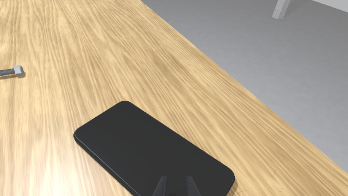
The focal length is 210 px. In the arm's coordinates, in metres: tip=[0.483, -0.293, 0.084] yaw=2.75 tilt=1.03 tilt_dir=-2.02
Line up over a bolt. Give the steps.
Bolt: at (15, 71)
Going straight down, the gripper lands at: (174, 187)
Offset right in the picture: about -0.210 m
Offset up in the picture: about 0.146 m
Picture right, in the arm's axes = (cos(yaw), sin(yaw)) = (cos(2.75), sin(2.75)) = (-0.924, 0.382)
Picture up, in the arm's axes = (-sin(yaw), cos(yaw)) = (-0.382, -0.924)
Move = offset right * picture right + offset up * picture up = -0.210 * (-0.924, 0.382) + 0.146 * (-0.382, -0.924) = (0.138, -0.215) m
New position = tip + move = (0.483, -0.293) + (0.138, -0.215) = (0.621, -0.508) m
Length of the move = sqrt(0.138^2 + (-0.215)^2) = 0.255 m
Lined up already (within 0.02 m)? 0.255 >= 0.02, so no
